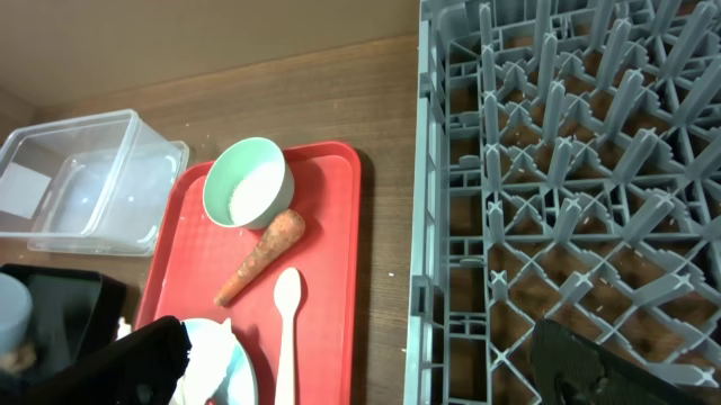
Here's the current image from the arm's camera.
Operator: how far to the bowl at (249, 189) from the fingertips
In cm, please.
Robot: 41.4 cm
Operator: In which direction and by how much should the end effector translate sideways to align with the red tray at (204, 249), in cm?
Robot: 20.4 cm to the left
Operator: would 18 cm of forward travel leave the gripper short of the red tray at (204, 249)
Robot: yes
